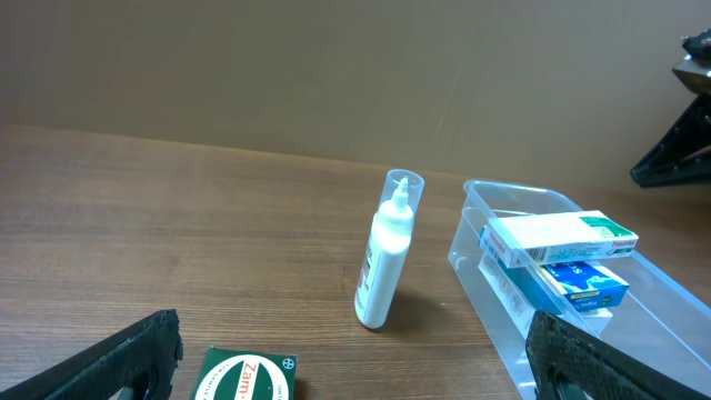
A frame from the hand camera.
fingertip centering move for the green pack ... 7 centimeters to the left; 13 centimeters down
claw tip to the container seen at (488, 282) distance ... 29 centimeters
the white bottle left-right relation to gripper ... right
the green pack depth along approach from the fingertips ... 8 centimeters
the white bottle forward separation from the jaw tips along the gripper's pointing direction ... 16 centimeters
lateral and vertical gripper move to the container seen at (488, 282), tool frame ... 13 centimeters to the right; 15 centimeters down
